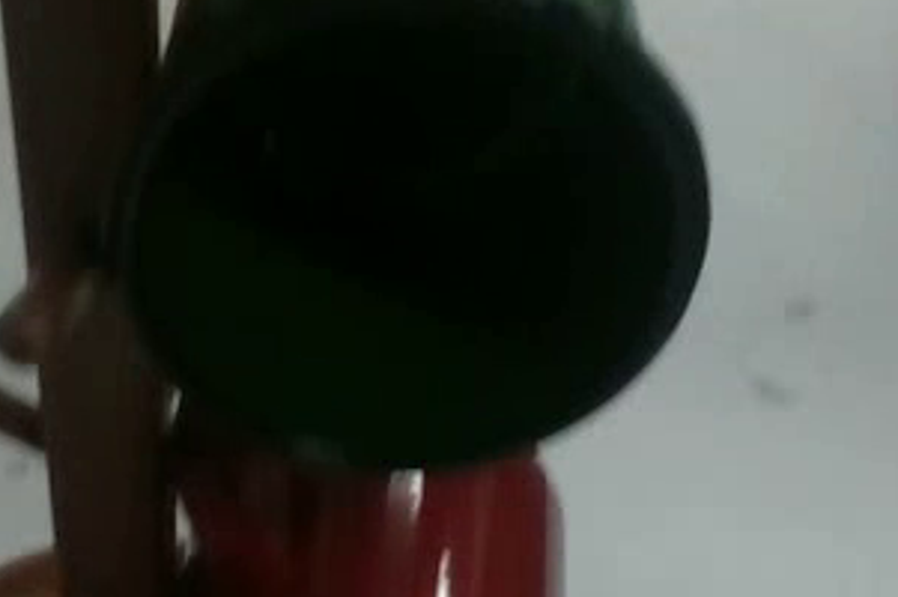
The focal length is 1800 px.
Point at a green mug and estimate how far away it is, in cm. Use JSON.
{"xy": [410, 234], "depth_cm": 33.9}
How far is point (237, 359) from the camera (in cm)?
30.5
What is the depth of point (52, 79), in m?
0.283
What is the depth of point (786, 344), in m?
0.585
